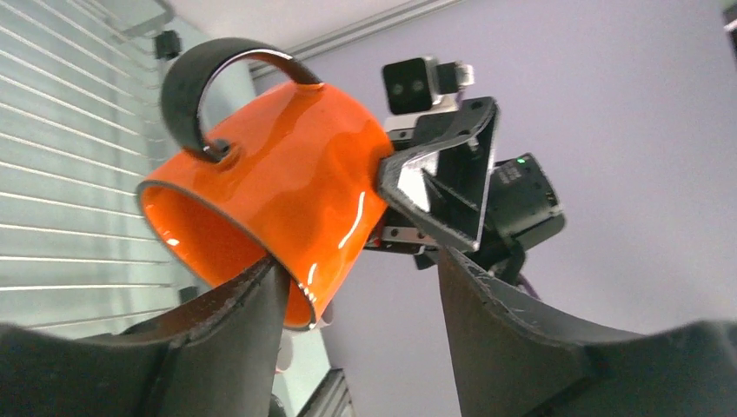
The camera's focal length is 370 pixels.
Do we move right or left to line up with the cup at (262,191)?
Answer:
left
